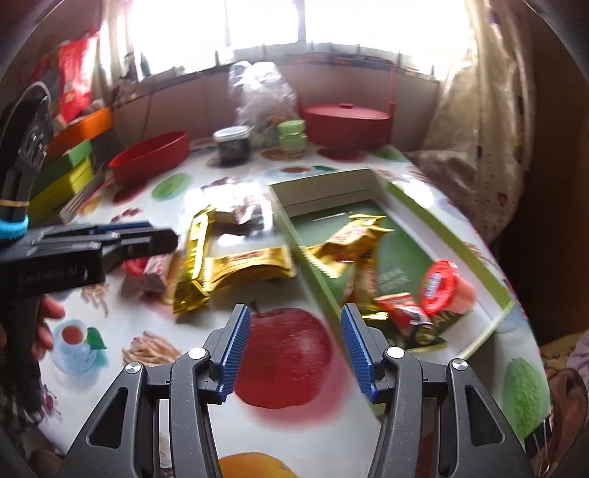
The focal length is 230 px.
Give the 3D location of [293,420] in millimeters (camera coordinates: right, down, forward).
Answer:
(0, 110, 116)

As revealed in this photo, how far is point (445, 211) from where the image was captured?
0.265 metres

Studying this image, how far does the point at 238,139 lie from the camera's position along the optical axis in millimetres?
386

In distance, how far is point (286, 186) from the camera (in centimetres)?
25.6

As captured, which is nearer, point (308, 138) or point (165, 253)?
point (165, 253)

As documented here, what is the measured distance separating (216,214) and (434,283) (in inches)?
9.33

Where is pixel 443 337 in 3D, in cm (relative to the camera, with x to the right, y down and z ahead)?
(12.1, 7.1, 14.4)

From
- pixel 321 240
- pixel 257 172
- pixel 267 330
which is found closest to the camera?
pixel 267 330

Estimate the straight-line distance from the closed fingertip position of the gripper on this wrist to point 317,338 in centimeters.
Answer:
4.5

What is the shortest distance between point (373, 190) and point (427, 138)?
0.522 metres

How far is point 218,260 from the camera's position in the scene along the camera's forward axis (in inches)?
7.99

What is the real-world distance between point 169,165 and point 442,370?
532mm

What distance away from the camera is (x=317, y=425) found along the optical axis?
11.3 centimetres

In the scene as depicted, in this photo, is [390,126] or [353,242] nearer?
[353,242]

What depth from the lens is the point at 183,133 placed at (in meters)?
0.468

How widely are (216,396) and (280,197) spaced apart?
23.0cm

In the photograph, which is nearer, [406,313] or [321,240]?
[406,313]

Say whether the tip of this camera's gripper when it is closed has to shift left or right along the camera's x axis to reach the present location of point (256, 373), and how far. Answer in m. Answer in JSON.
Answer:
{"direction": "left", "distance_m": 0.027}

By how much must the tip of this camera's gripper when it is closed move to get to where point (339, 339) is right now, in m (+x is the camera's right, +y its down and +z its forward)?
(0.032, 0.028, 0.023)

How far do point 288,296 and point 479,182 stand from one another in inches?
24.05

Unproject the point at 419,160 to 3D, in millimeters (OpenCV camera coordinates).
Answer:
(378, -270, 569)

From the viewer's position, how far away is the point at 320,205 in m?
0.276

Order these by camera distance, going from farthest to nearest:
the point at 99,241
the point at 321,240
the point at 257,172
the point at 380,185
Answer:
the point at 257,172, the point at 380,185, the point at 321,240, the point at 99,241

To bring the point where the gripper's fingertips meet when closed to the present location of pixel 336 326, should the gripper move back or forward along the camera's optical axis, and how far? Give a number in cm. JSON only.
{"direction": "forward", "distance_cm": 2.0}

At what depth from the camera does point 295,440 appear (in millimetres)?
106

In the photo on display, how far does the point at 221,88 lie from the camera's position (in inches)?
20.16

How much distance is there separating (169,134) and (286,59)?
39.3cm
